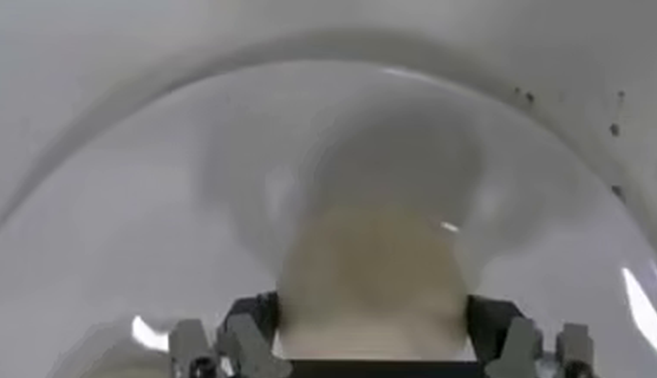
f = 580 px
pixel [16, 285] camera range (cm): 23
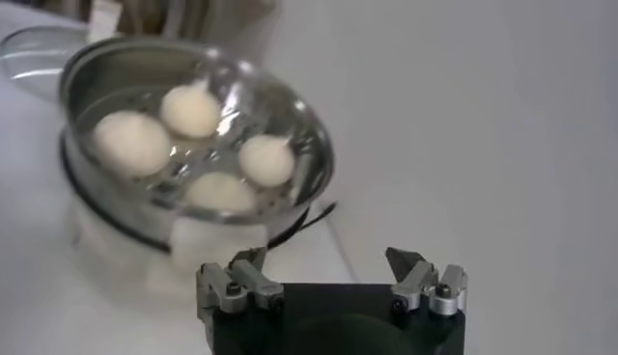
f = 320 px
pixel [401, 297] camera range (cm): 15
